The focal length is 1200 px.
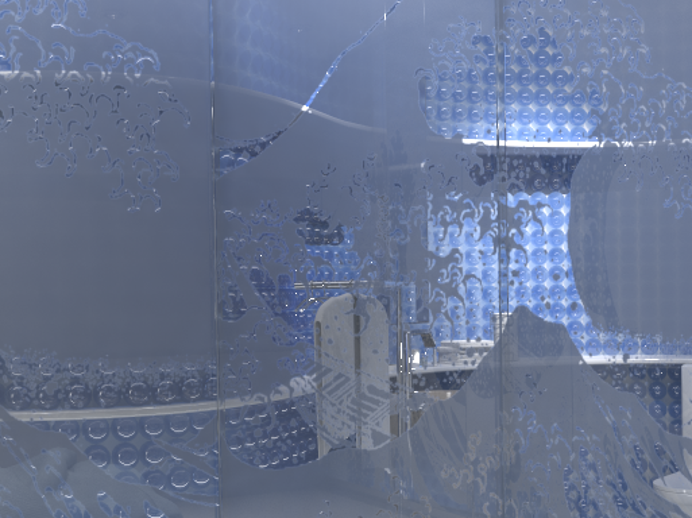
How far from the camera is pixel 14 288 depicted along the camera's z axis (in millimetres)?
3430

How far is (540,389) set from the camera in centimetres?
424

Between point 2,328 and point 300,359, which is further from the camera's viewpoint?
point 300,359

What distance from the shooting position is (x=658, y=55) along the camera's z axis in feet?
14.9

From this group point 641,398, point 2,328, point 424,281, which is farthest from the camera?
point 641,398

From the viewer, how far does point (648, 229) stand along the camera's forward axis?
14.7ft

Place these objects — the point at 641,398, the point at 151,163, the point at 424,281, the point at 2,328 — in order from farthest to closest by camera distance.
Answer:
1. the point at 641,398
2. the point at 424,281
3. the point at 151,163
4. the point at 2,328

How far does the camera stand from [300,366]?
383cm

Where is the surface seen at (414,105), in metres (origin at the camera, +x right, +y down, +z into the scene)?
(0.23, -0.51, 4.06)

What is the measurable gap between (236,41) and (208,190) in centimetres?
48

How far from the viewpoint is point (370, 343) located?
3.95 m

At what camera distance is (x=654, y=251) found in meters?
4.50

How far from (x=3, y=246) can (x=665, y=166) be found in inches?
97.3

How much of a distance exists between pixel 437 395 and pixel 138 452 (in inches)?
41.8

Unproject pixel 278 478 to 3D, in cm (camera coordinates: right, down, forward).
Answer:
(-22, 70, 378)

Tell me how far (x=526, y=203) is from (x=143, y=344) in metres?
1.47

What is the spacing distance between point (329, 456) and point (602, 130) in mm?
1574

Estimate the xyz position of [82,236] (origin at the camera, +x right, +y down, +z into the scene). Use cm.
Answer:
(-78, -7, 353)

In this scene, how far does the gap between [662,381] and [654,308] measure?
0.28 m

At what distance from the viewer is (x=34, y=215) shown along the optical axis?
3.47 metres

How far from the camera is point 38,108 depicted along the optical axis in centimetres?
348

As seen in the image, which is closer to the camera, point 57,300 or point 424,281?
point 57,300
